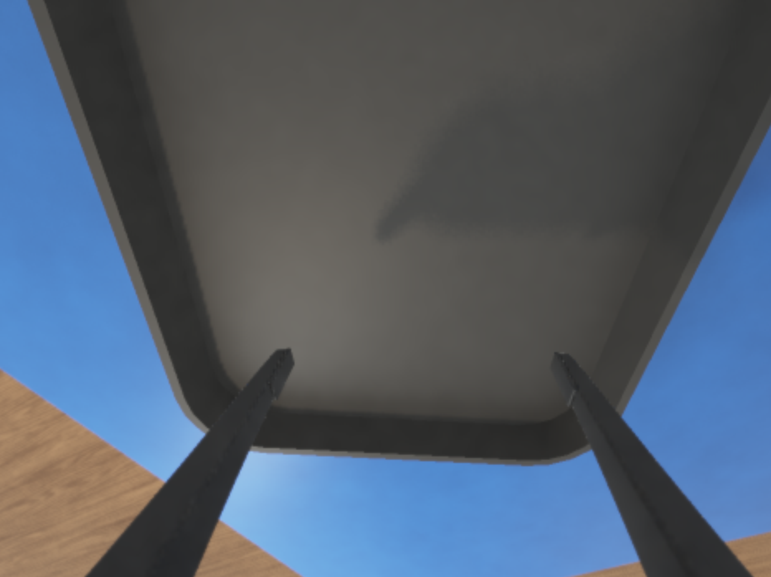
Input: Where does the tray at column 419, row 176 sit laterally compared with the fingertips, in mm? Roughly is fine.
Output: 2 millimeters to the left.
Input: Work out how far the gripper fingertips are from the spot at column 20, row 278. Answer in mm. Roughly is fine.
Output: 257 millimeters.
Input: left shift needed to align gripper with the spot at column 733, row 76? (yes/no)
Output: No.
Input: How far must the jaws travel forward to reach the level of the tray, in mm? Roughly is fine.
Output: 78 millimeters.
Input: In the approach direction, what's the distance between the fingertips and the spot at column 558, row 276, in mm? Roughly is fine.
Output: 75 millimeters.
